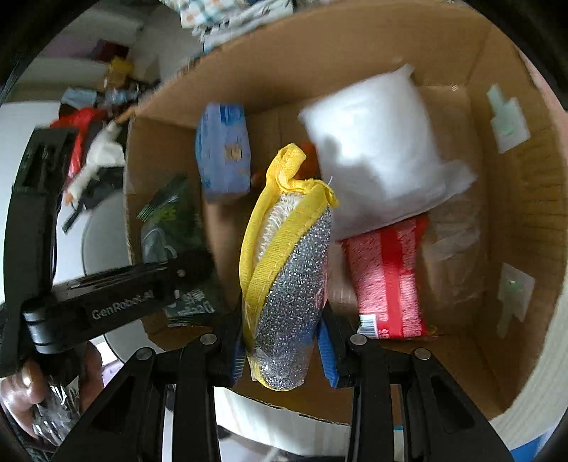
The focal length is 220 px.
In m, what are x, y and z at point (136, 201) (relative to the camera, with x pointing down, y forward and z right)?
(-0.041, 0.187, -0.151)

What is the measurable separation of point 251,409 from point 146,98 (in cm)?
45.3

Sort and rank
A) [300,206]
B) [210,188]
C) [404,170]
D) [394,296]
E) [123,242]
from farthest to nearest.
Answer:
1. [123,242]
2. [210,188]
3. [394,296]
4. [404,170]
5. [300,206]

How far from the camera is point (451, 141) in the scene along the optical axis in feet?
0.417

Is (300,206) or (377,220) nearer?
(300,206)

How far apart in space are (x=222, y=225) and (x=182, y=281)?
0.400 ft

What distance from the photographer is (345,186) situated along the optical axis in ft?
0.446

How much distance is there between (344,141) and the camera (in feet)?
0.418

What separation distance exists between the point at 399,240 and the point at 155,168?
0.242 m

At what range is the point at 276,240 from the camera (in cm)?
8.6

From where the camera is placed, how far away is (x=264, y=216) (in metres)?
0.095

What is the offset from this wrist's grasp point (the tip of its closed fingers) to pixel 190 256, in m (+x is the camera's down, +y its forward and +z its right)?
(-0.026, 0.015, -0.066)

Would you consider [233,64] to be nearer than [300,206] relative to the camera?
No

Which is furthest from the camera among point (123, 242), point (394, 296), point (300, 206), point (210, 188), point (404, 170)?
point (123, 242)

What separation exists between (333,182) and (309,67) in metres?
0.103

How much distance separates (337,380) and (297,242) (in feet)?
0.176

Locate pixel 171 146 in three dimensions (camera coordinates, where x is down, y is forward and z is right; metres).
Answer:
(-0.110, 0.214, -0.129)

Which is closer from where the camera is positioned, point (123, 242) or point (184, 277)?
point (184, 277)

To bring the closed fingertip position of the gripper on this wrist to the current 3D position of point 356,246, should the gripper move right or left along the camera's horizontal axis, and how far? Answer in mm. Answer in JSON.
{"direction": "right", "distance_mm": 53}

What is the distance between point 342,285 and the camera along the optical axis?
18.9 centimetres

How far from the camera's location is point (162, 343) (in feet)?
0.587

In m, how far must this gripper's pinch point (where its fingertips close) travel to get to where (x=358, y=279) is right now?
0.059

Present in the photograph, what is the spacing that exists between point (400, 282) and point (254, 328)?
0.104 metres

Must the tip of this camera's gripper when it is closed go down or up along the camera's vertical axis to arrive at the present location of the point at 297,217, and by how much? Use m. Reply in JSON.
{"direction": "up", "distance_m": 0.046}

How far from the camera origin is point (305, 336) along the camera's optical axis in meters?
0.093

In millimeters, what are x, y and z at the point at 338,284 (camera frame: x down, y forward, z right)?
(39, 191, 50)

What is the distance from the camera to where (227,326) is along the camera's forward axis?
8.6 centimetres
